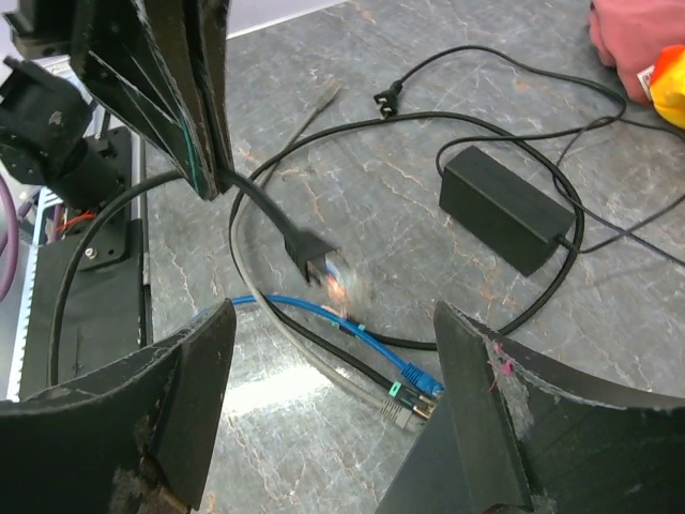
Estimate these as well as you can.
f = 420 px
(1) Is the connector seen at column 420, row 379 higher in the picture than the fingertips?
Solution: No
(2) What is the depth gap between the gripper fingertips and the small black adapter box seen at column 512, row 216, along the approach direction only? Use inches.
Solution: 5.9 inches
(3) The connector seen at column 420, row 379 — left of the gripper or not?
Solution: No
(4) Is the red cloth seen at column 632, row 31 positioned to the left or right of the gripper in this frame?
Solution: Right
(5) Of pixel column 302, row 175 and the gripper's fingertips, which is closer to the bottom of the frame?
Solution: The gripper's fingertips
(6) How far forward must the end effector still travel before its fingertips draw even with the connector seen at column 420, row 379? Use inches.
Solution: 2.1 inches
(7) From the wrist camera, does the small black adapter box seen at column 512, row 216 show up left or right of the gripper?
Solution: Right
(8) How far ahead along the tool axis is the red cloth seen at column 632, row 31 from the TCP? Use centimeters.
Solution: 33.3 centimeters
